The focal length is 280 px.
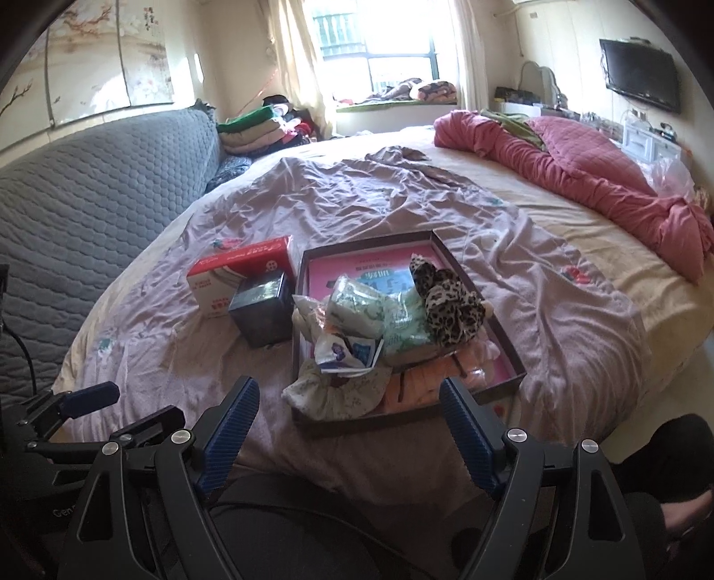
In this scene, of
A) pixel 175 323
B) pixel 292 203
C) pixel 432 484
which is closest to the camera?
pixel 432 484

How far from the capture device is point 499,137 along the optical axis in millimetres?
820

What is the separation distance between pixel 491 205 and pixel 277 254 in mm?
499

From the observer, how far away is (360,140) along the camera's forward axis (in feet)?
4.76

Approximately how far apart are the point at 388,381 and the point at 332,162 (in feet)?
3.23

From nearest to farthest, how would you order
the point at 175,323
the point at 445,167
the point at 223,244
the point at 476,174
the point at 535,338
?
1. the point at 535,338
2. the point at 175,323
3. the point at 223,244
4. the point at 476,174
5. the point at 445,167

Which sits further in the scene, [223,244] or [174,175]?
[174,175]

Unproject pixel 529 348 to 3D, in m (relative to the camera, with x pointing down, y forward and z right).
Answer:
(0.050, 0.272, 0.207)

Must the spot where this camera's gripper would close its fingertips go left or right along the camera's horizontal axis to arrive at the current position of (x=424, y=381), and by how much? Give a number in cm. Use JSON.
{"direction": "right", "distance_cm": 6.4}

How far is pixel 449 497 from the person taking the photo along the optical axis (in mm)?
229

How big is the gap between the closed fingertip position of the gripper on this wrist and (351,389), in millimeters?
123

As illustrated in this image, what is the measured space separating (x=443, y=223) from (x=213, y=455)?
551mm

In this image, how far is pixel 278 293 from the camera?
0.33 m

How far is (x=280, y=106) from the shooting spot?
1.93m

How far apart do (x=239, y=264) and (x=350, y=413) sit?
270 millimetres

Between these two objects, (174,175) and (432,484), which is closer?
(432,484)

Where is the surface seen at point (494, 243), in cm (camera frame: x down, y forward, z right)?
(-10.9, 43.0, 25.1)

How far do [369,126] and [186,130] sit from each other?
2.05 meters

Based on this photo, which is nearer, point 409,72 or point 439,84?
point 439,84

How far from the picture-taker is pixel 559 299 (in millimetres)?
317

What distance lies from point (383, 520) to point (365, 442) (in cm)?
9.4

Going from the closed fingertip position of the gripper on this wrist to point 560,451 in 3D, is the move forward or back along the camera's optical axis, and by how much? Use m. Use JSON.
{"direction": "back", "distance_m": 0.068}

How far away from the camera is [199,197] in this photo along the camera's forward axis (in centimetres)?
122.1

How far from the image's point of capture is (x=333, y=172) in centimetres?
90.8

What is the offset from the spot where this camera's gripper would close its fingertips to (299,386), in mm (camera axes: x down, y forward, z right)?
(35, 106, -48)

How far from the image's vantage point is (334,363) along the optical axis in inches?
8.82

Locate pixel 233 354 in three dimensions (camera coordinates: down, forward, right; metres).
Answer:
(0.066, 0.350, -0.162)
